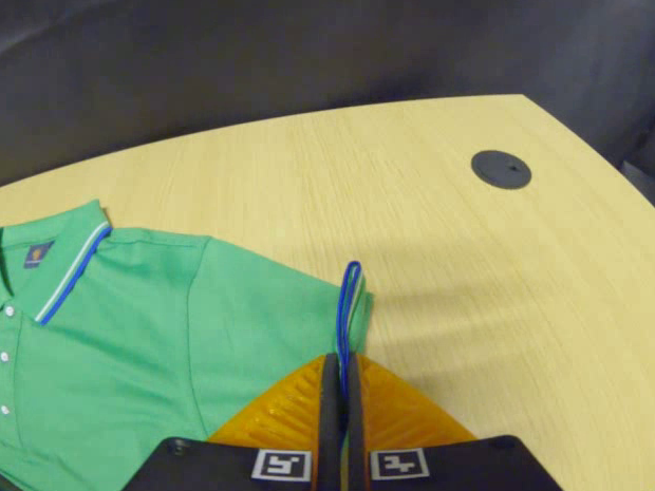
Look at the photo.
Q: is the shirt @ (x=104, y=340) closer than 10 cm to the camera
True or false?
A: False
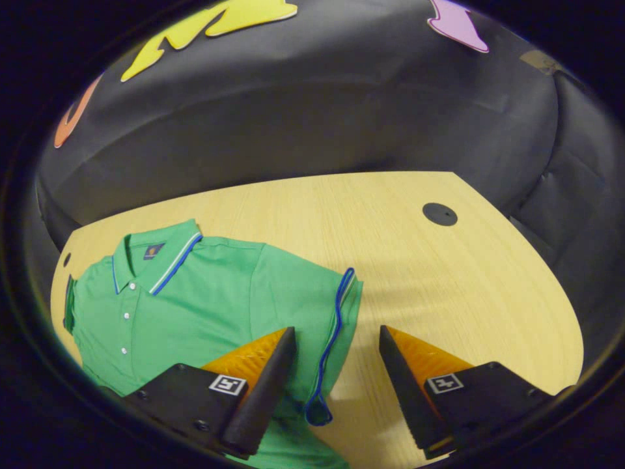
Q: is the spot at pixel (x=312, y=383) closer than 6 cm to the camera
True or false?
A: False
